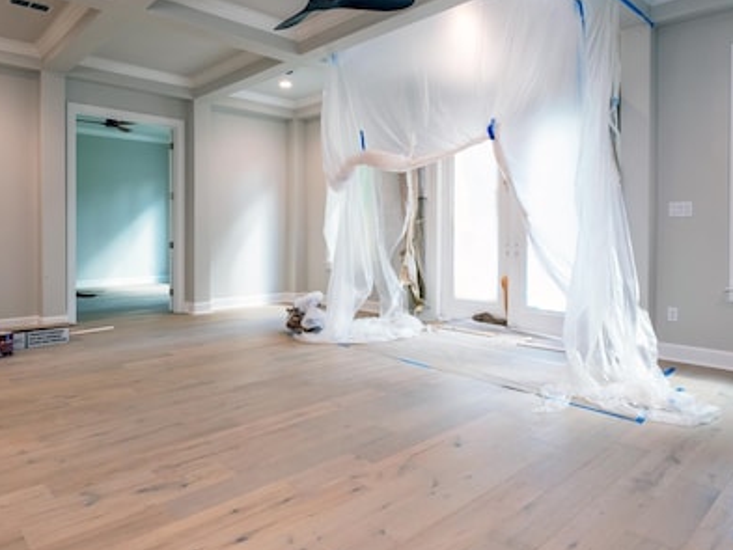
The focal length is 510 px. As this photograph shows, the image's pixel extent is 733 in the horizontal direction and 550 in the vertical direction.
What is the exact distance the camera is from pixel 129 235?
9925 mm

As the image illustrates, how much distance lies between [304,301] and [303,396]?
194 cm

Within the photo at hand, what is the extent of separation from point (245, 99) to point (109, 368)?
13.6 ft

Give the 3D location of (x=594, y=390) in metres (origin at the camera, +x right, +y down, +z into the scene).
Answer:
(1.34, 0.67, 3.20)

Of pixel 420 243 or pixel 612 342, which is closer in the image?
pixel 612 342

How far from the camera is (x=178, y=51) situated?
506 cm

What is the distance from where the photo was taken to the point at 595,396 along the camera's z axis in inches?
125

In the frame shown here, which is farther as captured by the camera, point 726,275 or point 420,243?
point 420,243

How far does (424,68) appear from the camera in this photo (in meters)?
3.79

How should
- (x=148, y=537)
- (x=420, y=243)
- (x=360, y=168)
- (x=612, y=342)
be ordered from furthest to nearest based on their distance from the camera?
1. (x=420, y=243)
2. (x=360, y=168)
3. (x=612, y=342)
4. (x=148, y=537)

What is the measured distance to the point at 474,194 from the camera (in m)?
5.43

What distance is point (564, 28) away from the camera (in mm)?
3234

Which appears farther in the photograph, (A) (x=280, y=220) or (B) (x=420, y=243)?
(A) (x=280, y=220)

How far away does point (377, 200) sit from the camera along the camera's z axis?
4808 millimetres

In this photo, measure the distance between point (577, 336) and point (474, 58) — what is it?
1.96 meters

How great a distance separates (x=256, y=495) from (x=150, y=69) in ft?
17.2

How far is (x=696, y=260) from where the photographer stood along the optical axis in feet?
13.2

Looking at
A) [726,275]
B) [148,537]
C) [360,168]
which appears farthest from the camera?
[360,168]

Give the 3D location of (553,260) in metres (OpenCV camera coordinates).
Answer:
(1.20, -0.11, 3.43)

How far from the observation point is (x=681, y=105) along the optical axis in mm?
3972

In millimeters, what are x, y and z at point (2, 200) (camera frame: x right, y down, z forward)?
(-3750, -775, 5035)

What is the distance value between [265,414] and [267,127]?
16.9 ft

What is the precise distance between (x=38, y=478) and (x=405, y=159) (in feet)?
10.1
